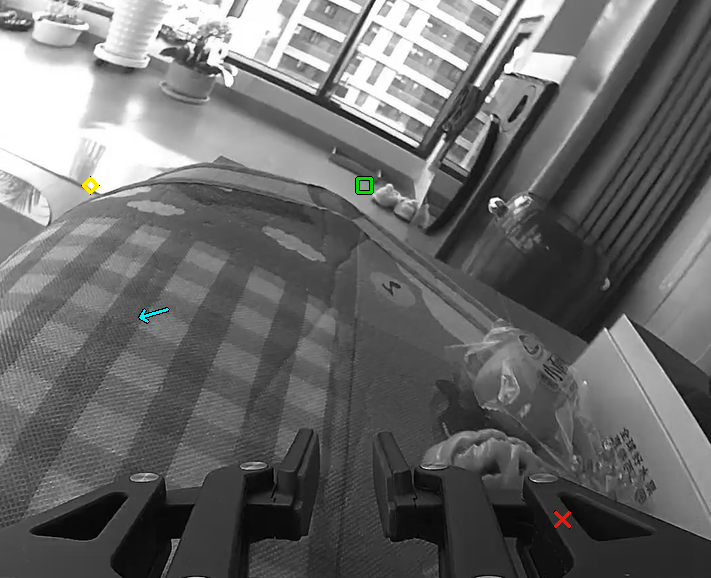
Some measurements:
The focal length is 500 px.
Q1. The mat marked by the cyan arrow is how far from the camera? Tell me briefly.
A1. Somewhere near 0.18 meters.

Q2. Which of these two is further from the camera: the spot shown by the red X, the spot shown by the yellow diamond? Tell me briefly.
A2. It would be the spot shown by the yellow diamond.

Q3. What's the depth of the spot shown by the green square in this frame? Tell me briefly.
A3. Its depth is about 2.40 meters.

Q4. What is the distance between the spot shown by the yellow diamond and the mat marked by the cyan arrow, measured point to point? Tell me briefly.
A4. roughly 1.35 meters

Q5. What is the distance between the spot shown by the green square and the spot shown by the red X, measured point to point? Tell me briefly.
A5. That's roughly 2.39 meters.

